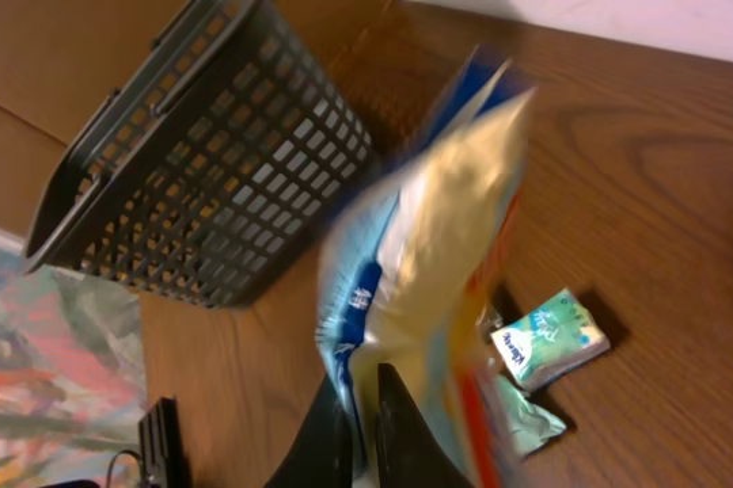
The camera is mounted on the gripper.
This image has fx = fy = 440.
> right or left: to end up in the horizontal centre of the frame, which way does the basket seen at [216, 157] move?
right
> Which way sideways should the package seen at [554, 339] move so that it sits halfway across the photo horizontally?
left
> Does the package need to move down or up in the image so that it reaches the basket seen at [216, 157]?
up
> Given a 7.9 centimetres finger opening, is the package too wide?
no
